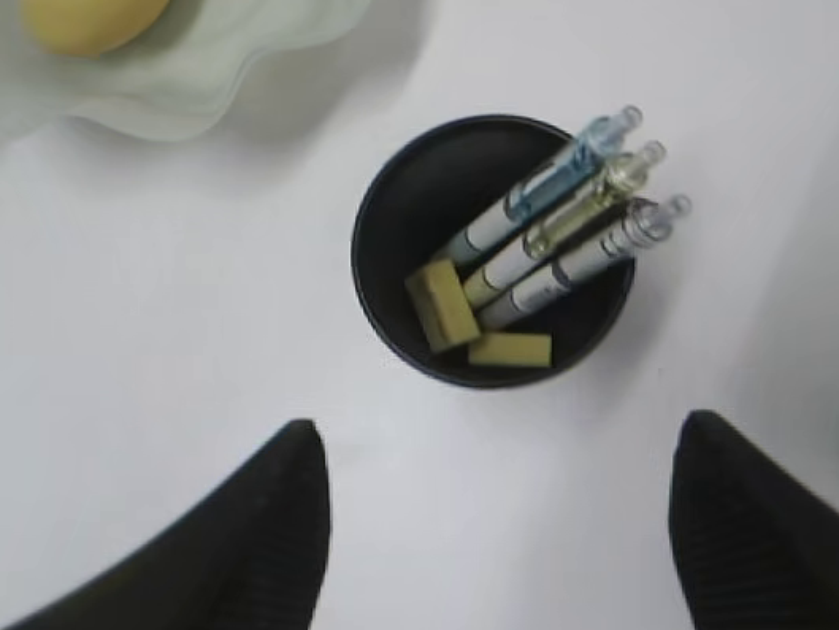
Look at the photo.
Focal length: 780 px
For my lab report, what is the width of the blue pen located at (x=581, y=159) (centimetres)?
Around 1.2 cm
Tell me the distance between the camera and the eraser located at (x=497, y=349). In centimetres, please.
Around 29.0 cm
